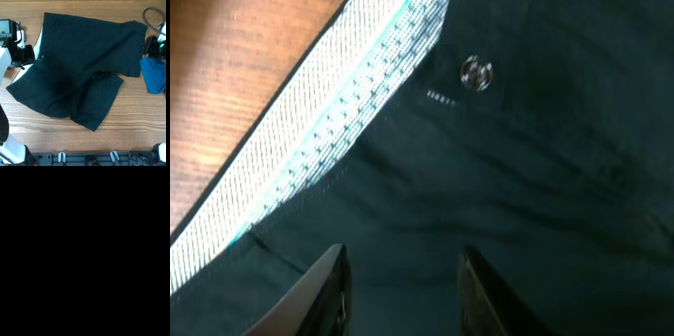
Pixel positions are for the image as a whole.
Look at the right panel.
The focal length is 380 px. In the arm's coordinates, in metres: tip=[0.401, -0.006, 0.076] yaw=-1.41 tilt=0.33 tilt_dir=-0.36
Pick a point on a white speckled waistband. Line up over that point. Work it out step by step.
White speckled waistband: pixel (349, 116)
Spot straight below the gripper: (374, 167)
Error right in the picture ≈ -0.011 m
Error up in the picture ≈ 0.025 m
Picture right, in the arm's axes = (cos(yaw), sin(yaw)) = (cos(-1.41), sin(-1.41)) = (0.160, -0.987)
Picture up, in the arm's axes = (-sin(yaw), cos(yaw)) = (0.987, 0.160)
Move = error right × picture right + error up × picture up = -0.011 × (0.160, -0.987) + 0.025 × (0.987, 0.160) = (0.023, 0.015) m
New position = tip + move = (0.401, -0.006) + (0.023, 0.015) = (0.424, 0.009) m
Distance to move = √(0.023² + 0.015²) = 0.027 m
Lined up before the move (within 0.02 m)? 0.027 ≥ 0.02, so no
